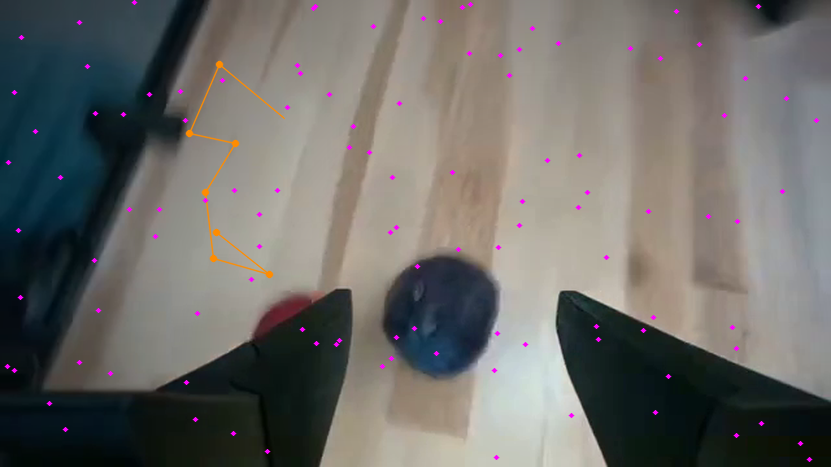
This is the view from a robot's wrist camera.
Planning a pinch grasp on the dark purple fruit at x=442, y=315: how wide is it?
5.6 cm
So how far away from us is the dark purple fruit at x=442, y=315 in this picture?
20.0 cm
